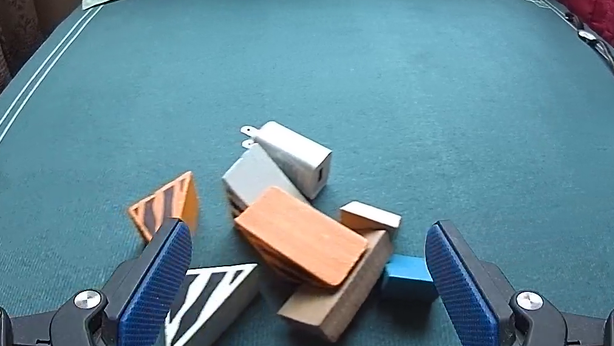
Measuring how far the blue wedge seen at (407, 276) is from the white charger, with the tape's end hooked on the white charger, which way does the tape run across the photo: right or left? right
Passing an item from the spot of the orange striped wedge seen at (166, 206) to the spot of the white charger, which image direction does it move: right or left? right
A horizontal scan of the image sees the zebra-striped wedge seen at (209, 303) before the plain wooden block seen at (342, 303). At which edge, right or left, does the scan finish? right
As a diptych made by cutting this image in two, which panel shows the blue wedge seen at (407, 276), right or left? right
If a horizontal line sweeps down the photo from its top edge, which would it touch first, the white charger or the zebra-striped wedge seen at (209, 303)? the white charger
Tracing a straight line with your finger from the zebra-striped wedge seen at (209, 303) toward the plain wooden block seen at (342, 303), do you move right or left? right
